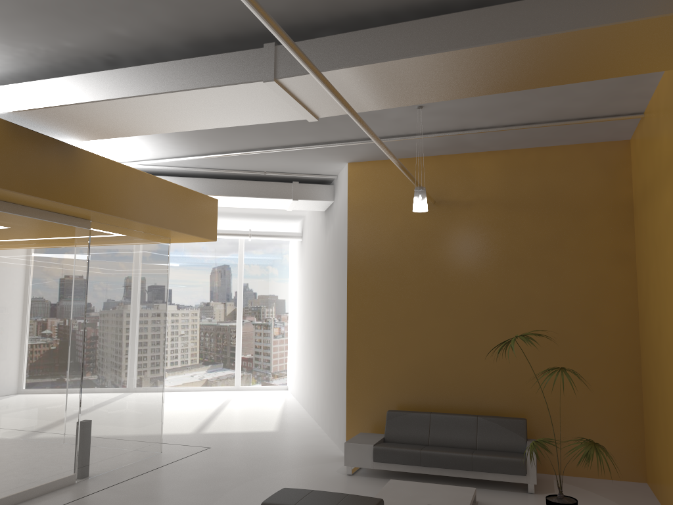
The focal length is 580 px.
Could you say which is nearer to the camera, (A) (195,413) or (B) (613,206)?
(B) (613,206)

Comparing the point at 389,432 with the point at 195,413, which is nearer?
the point at 389,432

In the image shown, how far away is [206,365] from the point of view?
53.4 ft

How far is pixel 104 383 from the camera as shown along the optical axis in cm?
772

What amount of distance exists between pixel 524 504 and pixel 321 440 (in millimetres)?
4080

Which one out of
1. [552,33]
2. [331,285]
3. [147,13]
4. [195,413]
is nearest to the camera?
[552,33]

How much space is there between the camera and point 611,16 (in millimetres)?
4005

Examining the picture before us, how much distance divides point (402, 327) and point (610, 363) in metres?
2.84

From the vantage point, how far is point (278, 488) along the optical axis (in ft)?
23.2

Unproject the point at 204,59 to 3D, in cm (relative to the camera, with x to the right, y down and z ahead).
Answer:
(-115, -168, 507)

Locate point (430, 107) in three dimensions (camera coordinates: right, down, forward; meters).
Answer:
(1.10, -1.69, 6.79)

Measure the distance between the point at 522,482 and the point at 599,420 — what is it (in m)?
1.54

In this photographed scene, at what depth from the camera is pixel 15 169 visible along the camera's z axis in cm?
590

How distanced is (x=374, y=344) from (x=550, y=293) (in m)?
2.62

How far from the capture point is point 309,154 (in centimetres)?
881

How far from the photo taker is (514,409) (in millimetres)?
8033

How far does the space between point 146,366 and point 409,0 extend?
6.37 meters

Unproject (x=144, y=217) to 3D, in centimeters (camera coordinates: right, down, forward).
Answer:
(-257, -46, 783)

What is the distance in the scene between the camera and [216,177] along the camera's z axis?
404 inches

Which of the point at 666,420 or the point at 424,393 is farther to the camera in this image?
the point at 424,393

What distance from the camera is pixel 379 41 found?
4.55 metres

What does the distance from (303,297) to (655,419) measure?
8542 millimetres

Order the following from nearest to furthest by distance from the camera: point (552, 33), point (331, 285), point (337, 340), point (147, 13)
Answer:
point (552, 33), point (147, 13), point (337, 340), point (331, 285)
